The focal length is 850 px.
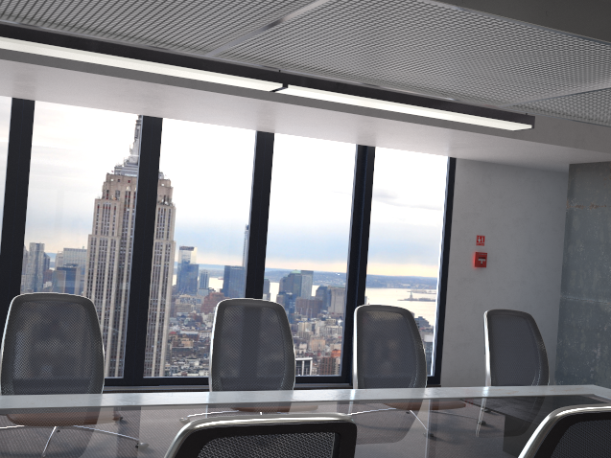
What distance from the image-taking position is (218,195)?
8287 mm

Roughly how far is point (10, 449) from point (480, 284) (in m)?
7.36

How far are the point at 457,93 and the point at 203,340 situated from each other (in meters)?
4.67

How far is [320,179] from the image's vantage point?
28.8 feet

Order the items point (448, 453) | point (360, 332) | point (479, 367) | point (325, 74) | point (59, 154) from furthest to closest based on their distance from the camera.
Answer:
point (479, 367) > point (59, 154) > point (360, 332) > point (325, 74) > point (448, 453)

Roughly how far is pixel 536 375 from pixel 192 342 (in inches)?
150

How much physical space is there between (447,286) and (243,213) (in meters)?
2.54

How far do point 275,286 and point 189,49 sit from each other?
505cm

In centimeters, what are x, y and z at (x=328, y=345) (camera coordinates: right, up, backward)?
(24, -121, -885)

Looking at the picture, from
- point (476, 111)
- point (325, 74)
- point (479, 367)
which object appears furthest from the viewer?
point (479, 367)

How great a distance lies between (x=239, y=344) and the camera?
4620 mm

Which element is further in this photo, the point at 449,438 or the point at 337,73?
the point at 337,73

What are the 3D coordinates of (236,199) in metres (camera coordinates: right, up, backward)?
(-0.68, 0.29, -8.37)

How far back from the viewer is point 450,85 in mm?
4102

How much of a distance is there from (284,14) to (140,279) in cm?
530

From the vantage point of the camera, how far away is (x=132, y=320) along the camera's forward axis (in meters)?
7.92

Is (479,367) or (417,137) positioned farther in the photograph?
(479,367)

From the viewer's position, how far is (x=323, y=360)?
883 centimetres

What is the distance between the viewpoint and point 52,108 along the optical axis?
7.58m

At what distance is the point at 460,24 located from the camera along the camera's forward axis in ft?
9.80

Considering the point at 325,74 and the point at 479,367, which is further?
the point at 479,367

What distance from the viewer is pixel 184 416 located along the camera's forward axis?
355 cm

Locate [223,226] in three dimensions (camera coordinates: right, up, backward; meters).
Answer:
(-0.80, 0.02, -8.31)
